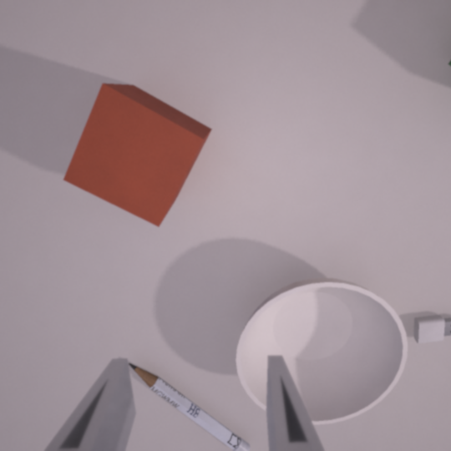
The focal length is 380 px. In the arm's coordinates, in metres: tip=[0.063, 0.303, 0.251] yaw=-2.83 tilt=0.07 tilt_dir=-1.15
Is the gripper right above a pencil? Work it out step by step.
Pencil: at (191, 410)
Going straight down, the gripper lands at: (227, 201)
Error right in the picture ≈ -0.028 m
Error up in the picture ≈ -0.160 m
Picture right, in the arm's axes = (cos(yaw), sin(yaw)) = (cos(-2.83), sin(-2.83)) = (-0.952, -0.307)
Picture up, in the arm's axes = (-sin(yaw), cos(yaw)) = (0.307, -0.952)
Move = error right × picture right + error up × picture up = -0.028 × (-0.952, -0.307) + (-0.160) × (0.307, -0.952) = (-0.022, 0.161) m
Target = tip + move = (0.063, 0.303) + (-0.022, 0.161) = (0.041, 0.464) m
Distance to move = √((-0.022)² + 0.161²) = 0.162 m
Lined up (within 0.02 m)? 0.162 ≥ 0.02, so no
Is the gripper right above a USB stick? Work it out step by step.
USB stick: at (434, 328)
Going straight down, the gripper lands at: (227, 201)
Error right in the picture ≈ 0.144 m
Error up in the picture ≈ -0.091 m
Picture right, in the arm's axes = (cos(yaw), sin(yaw)) = (cos(-2.83), sin(-2.83)) = (-0.952, -0.307)
Picture up, in the arm's axes = (-sin(yaw), cos(yaw)) = (0.307, -0.952)
Move = error right × picture right + error up × picture up = 0.144 × (-0.952, -0.307) + (-0.091) × (0.307, -0.952) = (-0.165, 0.042) m
Target = tip + move = (0.063, 0.303) + (-0.165, 0.042) = (-0.102, 0.345) m
Distance to move = √((-0.165)² + 0.042²) = 0.170 m
Lined up (within 0.02 m)? 0.170 ≥ 0.02, so no
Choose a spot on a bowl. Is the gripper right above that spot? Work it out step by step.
Bowl: at (325, 347)
Going straight down, the gripper lands at: (227, 201)
Error right in the picture ≈ 0.069 m
Error up in the picture ≈ -0.108 m
Picture right, in the arm's axes = (cos(yaw), sin(yaw)) = (cos(-2.83), sin(-2.83)) = (-0.952, -0.307)
Picture up, in the arm's axes = (-sin(yaw), cos(yaw)) = (0.307, -0.952)
Move = error right × picture right + error up × picture up = 0.069 × (-0.952, -0.307) + (-0.108) × (0.307, -0.952) = (-0.099, 0.082) m
Target = tip + move = (0.063, 0.303) + (-0.099, 0.082) = (-0.036, 0.385) m
Distance to move = √((-0.099)² + 0.082²) = 0.129 m
Lined up (within 0.02 m)? 0.129 ≥ 0.02, so no
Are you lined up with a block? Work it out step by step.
Block: at (136, 151)
Going straight down, the gripper lands at: (227, 201)
Error right in the picture ≈ -0.040 m
Error up in the picture ≈ 0.038 m
Picture right, in the arm's axes = (cos(yaw), sin(yaw)) = (cos(-2.83), sin(-2.83)) = (-0.952, -0.307)
Picture up, in the arm's axes = (-sin(yaw), cos(yaw)) = (0.307, -0.952)
Move = error right × picture right + error up × picture up = -0.040 × (-0.952, -0.307) + 0.038 × (0.307, -0.952) = (0.050, -0.024) m
Target = tip + move = (0.063, 0.303) + (0.050, -0.024) = (0.113, 0.279) m
Distance to move = √(0.050² + (-0.024)²) = 0.055 m
Lined up (within 0.02 m)? 0.055 ≥ 0.02, so no
